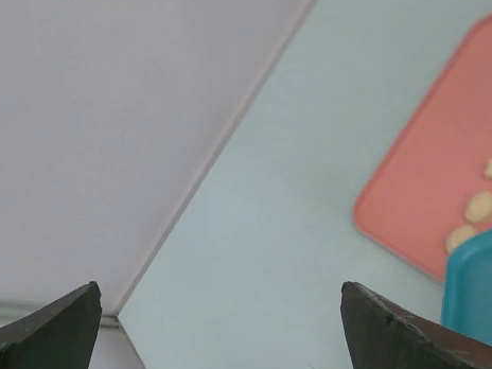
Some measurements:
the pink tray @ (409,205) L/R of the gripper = right
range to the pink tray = 506 mm
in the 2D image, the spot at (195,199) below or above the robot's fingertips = above
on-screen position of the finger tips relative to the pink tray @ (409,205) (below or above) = below
